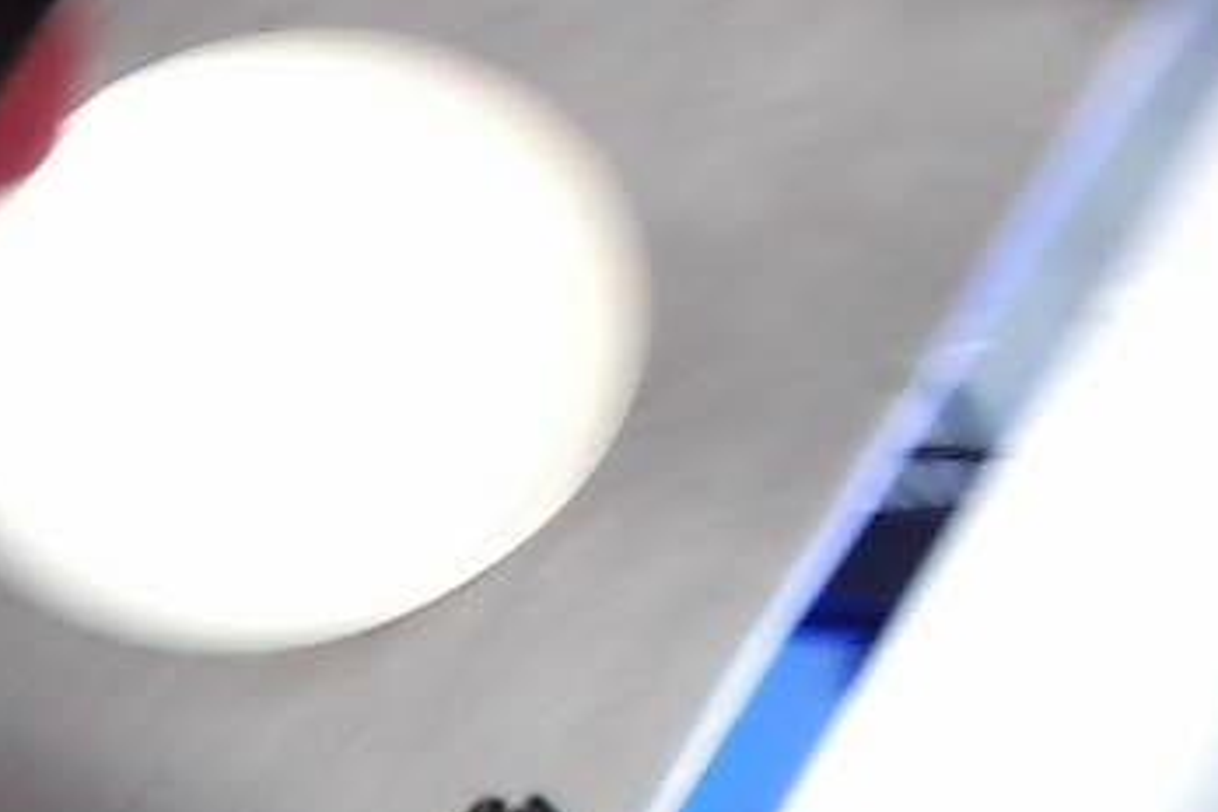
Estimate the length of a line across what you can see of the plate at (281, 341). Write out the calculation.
True size ~ 23.1 cm
Edge pixels: (25, 597), (536, 99)
Size in the image = sqrt((536 - 25)**2 + (597 - 99)**2) = 714 px
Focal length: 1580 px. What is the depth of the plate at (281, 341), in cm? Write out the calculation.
Distance = focal length * true size / size in the image = 1580 * 23.1 / 714 = 51.1 cm
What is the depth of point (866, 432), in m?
0.473
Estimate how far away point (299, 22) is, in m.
0.539
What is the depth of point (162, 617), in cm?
43.3
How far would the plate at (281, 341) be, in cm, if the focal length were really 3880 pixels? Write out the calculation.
Distance = focal length * true size / size in the image = 3880 * 23.1 / 714 = 125.5 cm
